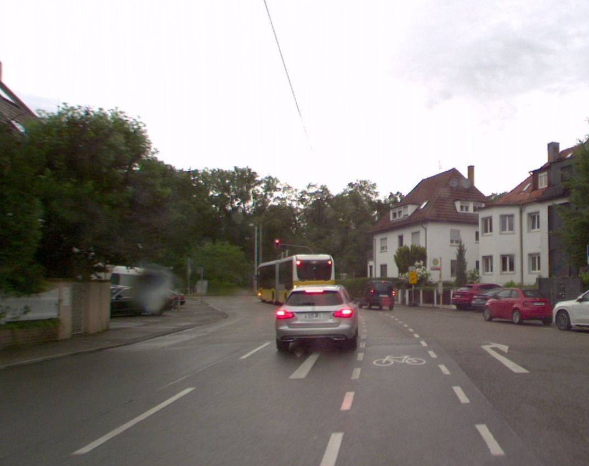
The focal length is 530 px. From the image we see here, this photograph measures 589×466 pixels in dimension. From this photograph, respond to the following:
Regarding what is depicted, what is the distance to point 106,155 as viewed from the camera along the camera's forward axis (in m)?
18.7

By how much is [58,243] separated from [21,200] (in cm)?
400

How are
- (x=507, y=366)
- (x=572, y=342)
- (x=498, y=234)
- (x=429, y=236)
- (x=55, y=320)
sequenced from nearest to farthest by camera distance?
1. (x=507, y=366)
2. (x=572, y=342)
3. (x=55, y=320)
4. (x=498, y=234)
5. (x=429, y=236)

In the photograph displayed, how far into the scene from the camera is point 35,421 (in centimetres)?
661

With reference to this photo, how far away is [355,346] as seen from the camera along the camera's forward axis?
11.1 meters

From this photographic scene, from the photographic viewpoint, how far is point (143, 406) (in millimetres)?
6776

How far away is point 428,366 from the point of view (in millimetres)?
8334

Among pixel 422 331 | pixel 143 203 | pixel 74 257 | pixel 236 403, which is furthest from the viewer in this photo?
pixel 143 203

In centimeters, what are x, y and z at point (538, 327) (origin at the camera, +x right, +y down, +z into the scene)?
(797, 304, 1594)

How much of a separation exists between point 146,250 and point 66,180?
10.0ft

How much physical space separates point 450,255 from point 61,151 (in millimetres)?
37205

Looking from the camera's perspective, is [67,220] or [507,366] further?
[67,220]

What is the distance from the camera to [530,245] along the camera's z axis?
121ft

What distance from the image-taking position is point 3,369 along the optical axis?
12.3 meters

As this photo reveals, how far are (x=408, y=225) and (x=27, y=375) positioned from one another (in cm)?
4448

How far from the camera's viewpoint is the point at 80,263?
1965cm

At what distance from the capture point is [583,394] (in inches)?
230

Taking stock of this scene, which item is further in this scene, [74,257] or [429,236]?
[429,236]

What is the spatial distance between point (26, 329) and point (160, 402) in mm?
10824

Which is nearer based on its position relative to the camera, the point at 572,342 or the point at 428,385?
the point at 428,385

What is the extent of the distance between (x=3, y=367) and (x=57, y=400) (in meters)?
5.49

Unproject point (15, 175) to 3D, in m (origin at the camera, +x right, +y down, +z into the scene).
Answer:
(-6.25, -1.24, 15.15)

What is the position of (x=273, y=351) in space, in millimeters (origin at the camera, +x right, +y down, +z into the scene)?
(-317, 2411, 11309)
